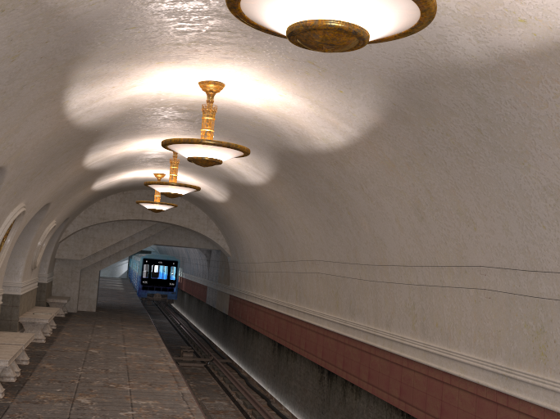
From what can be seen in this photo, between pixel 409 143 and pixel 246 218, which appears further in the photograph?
pixel 246 218

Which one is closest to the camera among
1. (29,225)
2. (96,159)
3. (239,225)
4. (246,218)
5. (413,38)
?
(413,38)

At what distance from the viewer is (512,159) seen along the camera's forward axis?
19.5 ft

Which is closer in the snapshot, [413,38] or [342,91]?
[413,38]

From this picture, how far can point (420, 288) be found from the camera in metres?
8.88

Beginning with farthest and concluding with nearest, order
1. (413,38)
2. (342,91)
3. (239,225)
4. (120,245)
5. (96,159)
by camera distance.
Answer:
(120,245) → (239,225) → (96,159) → (342,91) → (413,38)

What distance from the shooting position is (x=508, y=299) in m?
6.89

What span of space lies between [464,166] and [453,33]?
72.4 inches

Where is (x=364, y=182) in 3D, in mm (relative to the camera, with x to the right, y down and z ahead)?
(1063, -345, 9174)

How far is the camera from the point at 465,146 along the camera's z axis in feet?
21.2

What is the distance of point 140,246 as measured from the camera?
24.5 metres

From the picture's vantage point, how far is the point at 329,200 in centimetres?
1093

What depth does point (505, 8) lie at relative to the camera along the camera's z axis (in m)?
4.55

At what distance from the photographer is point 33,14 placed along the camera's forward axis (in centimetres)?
468

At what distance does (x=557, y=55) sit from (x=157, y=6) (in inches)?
113

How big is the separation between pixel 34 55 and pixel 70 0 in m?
0.87

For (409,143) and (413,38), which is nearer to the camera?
(413,38)

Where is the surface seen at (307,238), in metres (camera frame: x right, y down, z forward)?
(0.49, 0.54, 13.32)

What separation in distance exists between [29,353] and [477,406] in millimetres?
9114

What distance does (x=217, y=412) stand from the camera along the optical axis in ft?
49.7

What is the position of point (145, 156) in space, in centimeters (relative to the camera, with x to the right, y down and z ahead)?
(-267, -105, 1444)

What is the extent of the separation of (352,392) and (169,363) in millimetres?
3907

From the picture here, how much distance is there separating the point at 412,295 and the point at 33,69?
5388 millimetres
